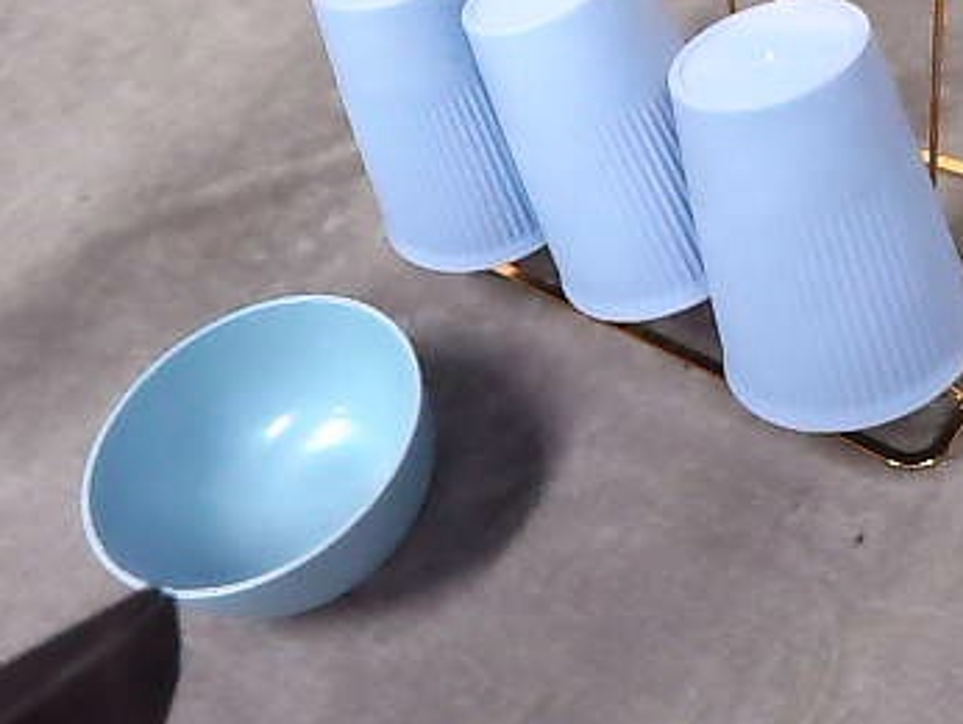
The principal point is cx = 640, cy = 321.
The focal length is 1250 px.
Find x, y, z, in inches, such that the blue ribbed cup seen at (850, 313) is at the fingertip point plus (x, y, z) along the camera axes x right, y down, z forward.
(2.2, -1.3, 8.8)
